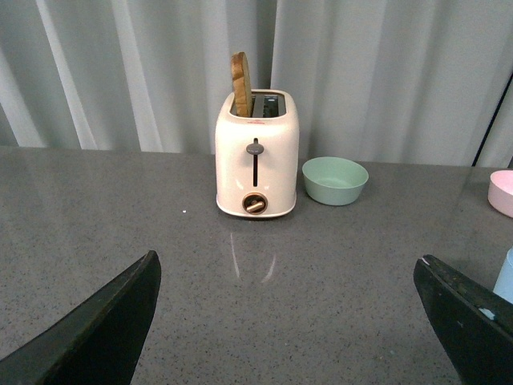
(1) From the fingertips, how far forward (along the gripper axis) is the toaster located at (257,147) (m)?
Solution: About 0.337 m.
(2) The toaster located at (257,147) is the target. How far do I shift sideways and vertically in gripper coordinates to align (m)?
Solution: Left by 0.006 m, down by 0.092 m.
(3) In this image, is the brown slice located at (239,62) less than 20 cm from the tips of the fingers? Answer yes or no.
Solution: No.
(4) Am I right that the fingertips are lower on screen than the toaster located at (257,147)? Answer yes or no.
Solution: Yes.
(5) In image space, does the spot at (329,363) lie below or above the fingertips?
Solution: Below.
